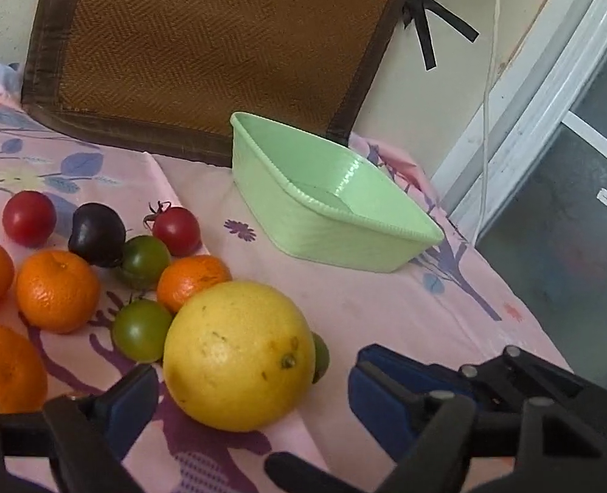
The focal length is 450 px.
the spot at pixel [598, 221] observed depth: 55 cm
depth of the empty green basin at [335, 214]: 30 cm
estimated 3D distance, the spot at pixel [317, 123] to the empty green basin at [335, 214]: 27 cm
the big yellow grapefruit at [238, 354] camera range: 16 cm
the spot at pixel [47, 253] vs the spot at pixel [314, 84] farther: the spot at pixel [314, 84]
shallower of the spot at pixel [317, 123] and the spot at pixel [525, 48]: the spot at pixel [317, 123]
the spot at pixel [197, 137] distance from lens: 42 cm
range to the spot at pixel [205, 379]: 16 cm
